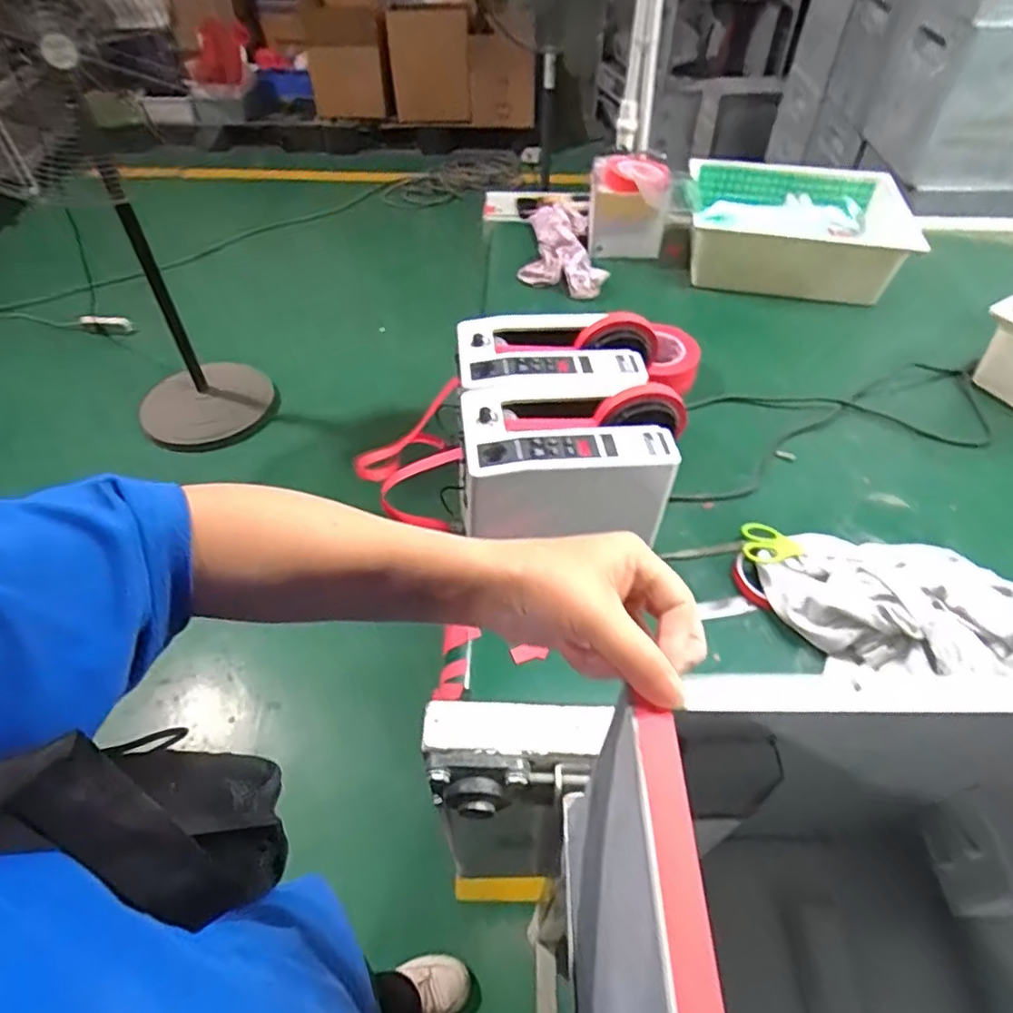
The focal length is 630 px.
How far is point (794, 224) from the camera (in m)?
1.07
